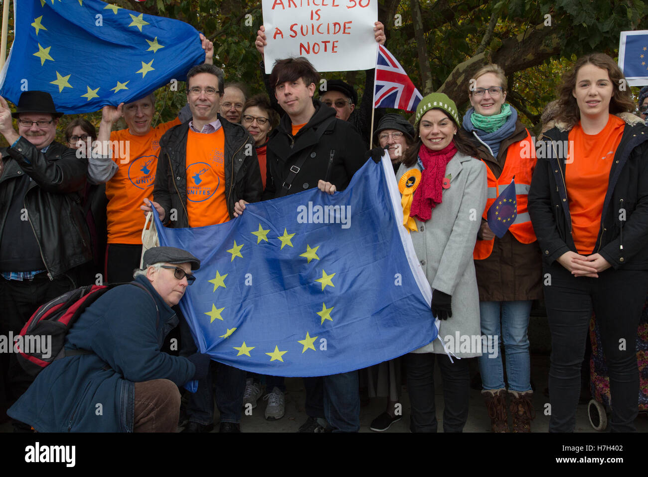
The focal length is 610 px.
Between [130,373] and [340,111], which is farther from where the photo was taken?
[340,111]

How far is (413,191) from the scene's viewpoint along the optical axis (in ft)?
13.2

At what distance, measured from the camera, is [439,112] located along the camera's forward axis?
3957 mm

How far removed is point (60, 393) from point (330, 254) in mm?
1923

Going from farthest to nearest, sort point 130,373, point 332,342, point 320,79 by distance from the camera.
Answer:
point 320,79 > point 332,342 > point 130,373

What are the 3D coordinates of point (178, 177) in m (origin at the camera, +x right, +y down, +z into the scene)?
(-1.05, -0.44, 4.41)

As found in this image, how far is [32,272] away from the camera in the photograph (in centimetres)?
437

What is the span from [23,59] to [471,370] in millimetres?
4564

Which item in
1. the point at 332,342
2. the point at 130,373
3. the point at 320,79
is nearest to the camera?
the point at 130,373

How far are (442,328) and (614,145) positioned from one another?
60.9 inches

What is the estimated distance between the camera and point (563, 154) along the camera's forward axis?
12.6 ft

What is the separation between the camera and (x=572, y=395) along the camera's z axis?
381 cm

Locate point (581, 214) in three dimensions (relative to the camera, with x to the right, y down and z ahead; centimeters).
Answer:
(161, -15, 381)

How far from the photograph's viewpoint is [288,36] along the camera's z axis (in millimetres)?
4883

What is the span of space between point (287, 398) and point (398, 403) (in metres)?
1.08

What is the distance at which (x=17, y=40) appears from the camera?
15.0ft

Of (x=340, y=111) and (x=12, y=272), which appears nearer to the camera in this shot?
(x=12, y=272)

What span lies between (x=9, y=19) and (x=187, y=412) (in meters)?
7.39

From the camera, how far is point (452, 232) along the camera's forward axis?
3896 millimetres

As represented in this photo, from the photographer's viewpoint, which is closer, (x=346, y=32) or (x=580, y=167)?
(x=580, y=167)

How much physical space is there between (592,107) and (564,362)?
1.59 m

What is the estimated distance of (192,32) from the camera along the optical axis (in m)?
4.93

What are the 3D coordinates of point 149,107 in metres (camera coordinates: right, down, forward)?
(-1.40, -1.05, 4.88)
